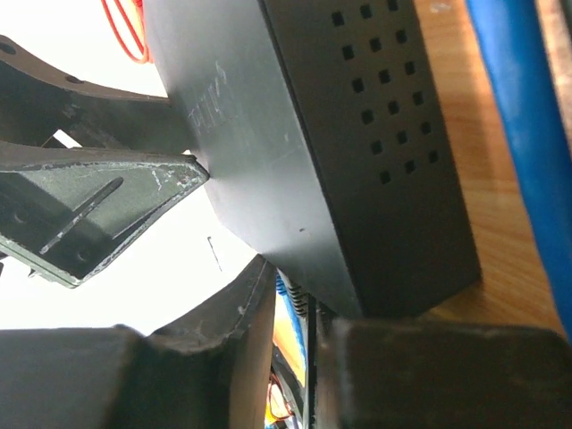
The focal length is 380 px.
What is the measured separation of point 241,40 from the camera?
6.7cm

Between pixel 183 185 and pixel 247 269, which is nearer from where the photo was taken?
pixel 247 269

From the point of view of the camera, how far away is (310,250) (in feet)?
0.256

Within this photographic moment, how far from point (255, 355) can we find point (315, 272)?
1.00 inches

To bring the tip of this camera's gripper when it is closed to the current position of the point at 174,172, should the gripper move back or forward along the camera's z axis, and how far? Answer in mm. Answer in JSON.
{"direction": "forward", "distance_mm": 19}

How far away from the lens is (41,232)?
17.6cm

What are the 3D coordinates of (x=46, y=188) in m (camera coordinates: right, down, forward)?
(-0.103, -0.011, 0.168)

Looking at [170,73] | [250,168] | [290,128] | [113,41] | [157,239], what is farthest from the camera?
[157,239]

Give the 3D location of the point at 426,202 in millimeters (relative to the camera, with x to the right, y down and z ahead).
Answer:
(24, -2, 65)

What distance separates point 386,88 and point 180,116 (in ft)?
0.482

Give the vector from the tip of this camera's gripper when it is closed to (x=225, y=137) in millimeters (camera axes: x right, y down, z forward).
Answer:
(-18, -39, -41)

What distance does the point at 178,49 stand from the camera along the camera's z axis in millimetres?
122

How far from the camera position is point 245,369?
7.6cm

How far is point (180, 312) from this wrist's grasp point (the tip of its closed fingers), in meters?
0.668

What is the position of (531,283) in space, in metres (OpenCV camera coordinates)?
(0.039, 0.011, 0.059)

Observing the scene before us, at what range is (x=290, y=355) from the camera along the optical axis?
0.353 metres

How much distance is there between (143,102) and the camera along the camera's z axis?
20.9 centimetres

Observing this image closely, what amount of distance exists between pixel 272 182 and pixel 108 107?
16.5cm

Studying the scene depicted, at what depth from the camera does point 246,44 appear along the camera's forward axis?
0.066 meters

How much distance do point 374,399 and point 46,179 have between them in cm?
17.5

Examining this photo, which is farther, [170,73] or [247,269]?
[170,73]

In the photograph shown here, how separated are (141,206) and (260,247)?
3.16 inches

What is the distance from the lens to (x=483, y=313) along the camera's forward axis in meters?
0.073

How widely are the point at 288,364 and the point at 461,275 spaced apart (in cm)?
35.7

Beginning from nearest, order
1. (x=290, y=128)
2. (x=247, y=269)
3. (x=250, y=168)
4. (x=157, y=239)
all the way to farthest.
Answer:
1. (x=290, y=128)
2. (x=250, y=168)
3. (x=247, y=269)
4. (x=157, y=239)

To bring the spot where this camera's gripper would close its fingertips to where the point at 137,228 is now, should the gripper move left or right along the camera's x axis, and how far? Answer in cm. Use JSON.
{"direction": "left", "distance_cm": 7.1}

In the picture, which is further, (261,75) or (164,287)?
(164,287)
